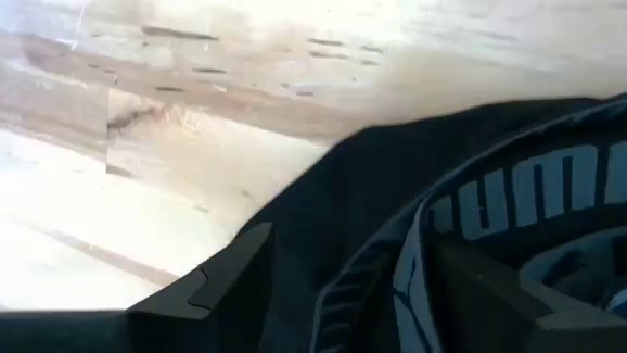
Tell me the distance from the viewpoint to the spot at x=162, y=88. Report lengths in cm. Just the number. 15.3
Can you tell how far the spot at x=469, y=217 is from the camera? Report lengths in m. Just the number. 0.104
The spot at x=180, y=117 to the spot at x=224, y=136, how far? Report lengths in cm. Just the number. 2.2
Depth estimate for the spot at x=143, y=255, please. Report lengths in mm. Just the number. 180
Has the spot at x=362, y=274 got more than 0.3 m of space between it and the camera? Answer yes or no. no
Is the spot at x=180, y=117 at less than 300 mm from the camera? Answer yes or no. yes
